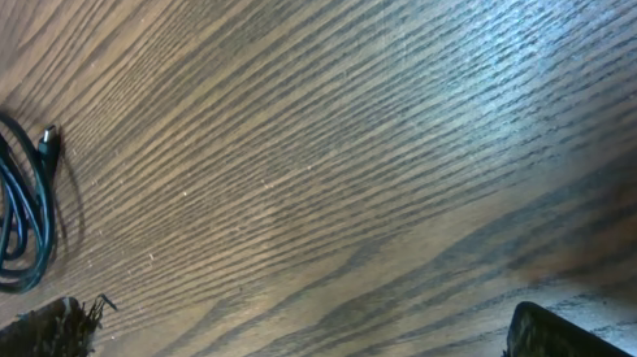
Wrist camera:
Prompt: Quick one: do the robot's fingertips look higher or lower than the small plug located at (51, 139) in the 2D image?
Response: lower

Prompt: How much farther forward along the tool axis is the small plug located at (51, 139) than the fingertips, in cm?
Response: 13.3

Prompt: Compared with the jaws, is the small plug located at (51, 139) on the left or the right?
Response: left

